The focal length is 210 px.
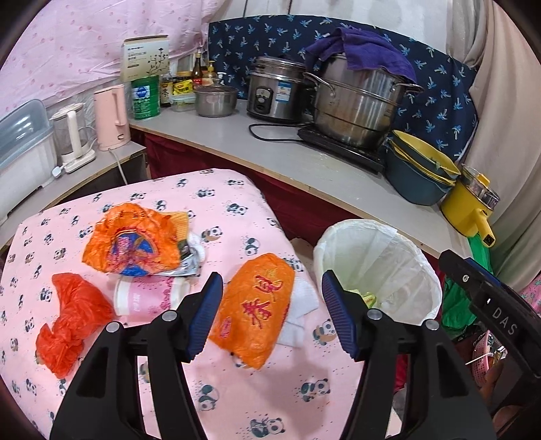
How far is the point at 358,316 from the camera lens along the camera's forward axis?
0.074 meters

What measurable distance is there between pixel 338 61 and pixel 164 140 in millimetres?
607

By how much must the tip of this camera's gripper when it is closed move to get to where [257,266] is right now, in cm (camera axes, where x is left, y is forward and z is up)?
(1.7, 12.4, -2.4)

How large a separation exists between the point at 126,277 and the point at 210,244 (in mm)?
145

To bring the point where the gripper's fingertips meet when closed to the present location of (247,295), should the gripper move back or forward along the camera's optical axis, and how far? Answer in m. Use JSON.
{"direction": "forward", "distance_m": 0.094}

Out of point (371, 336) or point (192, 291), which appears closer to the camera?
point (371, 336)

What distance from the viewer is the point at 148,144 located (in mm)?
729

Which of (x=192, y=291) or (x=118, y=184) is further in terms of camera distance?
(x=118, y=184)

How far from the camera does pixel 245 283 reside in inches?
9.28

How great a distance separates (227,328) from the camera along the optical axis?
0.203 m

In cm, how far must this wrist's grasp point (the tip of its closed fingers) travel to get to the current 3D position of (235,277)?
13.0

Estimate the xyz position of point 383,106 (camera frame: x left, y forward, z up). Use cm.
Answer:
(-30.9, 45.3, 31.3)

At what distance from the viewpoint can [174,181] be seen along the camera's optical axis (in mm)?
426

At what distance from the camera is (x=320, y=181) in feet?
1.493

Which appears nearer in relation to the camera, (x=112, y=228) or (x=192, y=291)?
(x=112, y=228)

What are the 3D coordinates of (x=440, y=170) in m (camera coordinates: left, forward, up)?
(-0.405, 0.368, 0.117)

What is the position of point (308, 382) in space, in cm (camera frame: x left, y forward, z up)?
(-4.2, 18.0, -18.5)

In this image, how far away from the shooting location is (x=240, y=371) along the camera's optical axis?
0.186 m

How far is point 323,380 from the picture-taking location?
0.596ft

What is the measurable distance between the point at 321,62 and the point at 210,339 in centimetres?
67.6

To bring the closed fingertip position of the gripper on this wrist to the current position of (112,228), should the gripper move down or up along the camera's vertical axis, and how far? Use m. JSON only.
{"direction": "up", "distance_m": 0.025}

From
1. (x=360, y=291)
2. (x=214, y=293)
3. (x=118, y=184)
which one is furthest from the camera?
(x=118, y=184)

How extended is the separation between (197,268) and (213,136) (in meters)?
0.449

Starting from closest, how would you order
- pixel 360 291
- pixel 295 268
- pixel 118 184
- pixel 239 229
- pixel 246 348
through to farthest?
pixel 246 348 → pixel 295 268 → pixel 239 229 → pixel 360 291 → pixel 118 184

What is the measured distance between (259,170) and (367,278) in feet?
1.186

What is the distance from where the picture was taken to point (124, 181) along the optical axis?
57.5cm

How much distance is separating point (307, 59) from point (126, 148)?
0.681 metres
